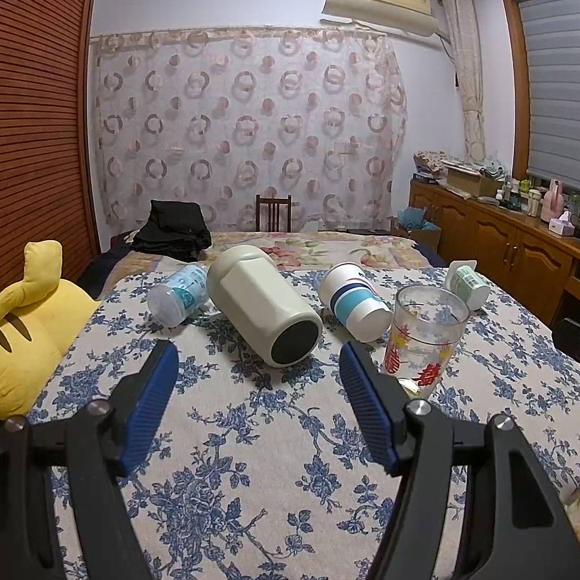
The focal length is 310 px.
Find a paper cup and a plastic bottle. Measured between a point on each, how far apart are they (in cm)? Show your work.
Paper cup: pixel (356, 301), depth ≈ 32.5 cm
Plastic bottle: pixel (179, 297), depth ≈ 34.2 cm
Gap across the image ≈ 19.7 cm
Depth gap = 34.2 − 32.5 = 1.7 cm
Straight-line distance = √(gap across the image² + depth gap²) = √(19.7² + 1.7²) = 19.8 cm
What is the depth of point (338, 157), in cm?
201.8
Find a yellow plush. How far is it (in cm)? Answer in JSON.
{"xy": [12, 333], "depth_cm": 43.7}
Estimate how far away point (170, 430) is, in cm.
21.9
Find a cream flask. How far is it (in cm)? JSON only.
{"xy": [262, 305], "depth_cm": 28.7}
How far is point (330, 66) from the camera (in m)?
1.758
